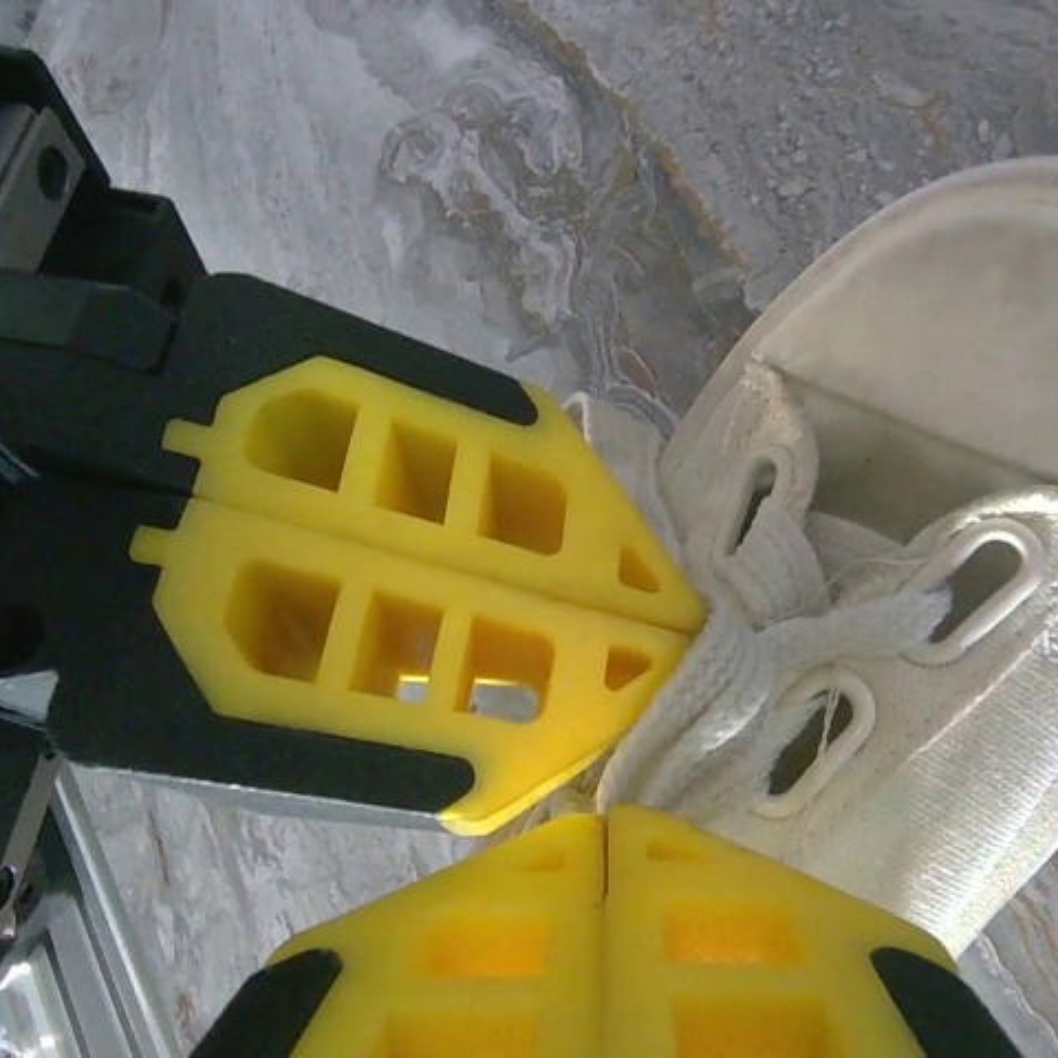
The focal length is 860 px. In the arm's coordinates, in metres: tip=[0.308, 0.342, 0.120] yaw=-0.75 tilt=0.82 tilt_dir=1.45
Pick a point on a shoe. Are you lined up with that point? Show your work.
Shoe: pixel (968, 497)
Going straight down, the gripper lands at: (729, 818)
Error right in the picture ≈ 0.033 m
Error up in the picture ≈ 0.043 m
Picture right, in the arm's axes = (cos(yaw), sin(yaw)) = (cos(-0.75), sin(-0.75)) = (0.732, -0.682)
Picture up, in the arm's axes = (-sin(yaw), cos(yaw)) = (0.682, 0.732)
Move = error right × picture right + error up × picture up = 0.033 × (0.732, -0.682) + 0.043 × (0.682, 0.732) = (0.053, 0.009) m
New position = tip + move = (0.308, 0.342) + (0.053, 0.009) = (0.361, 0.351) m
Distance to move = √(0.053² + 0.009²) = 0.054 m
Lined up (within 0.02 m)? 0.054 ≥ 0.02, so no
